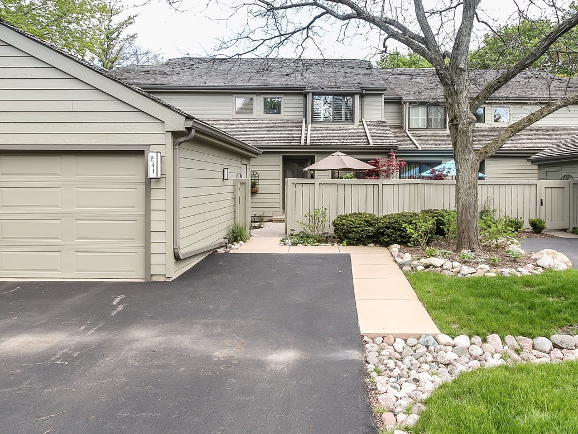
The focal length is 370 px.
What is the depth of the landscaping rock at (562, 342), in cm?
392.8
